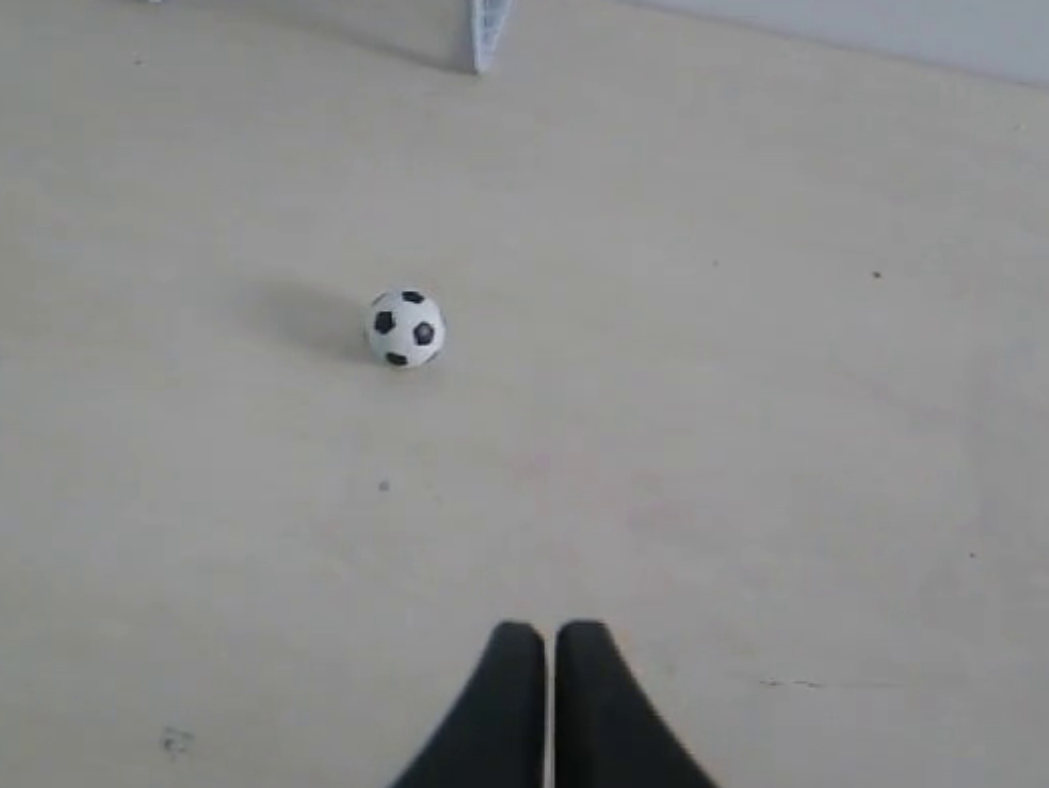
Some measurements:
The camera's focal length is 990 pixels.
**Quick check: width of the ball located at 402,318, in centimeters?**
3.4 cm.

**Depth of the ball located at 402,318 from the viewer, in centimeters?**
43.1 cm.

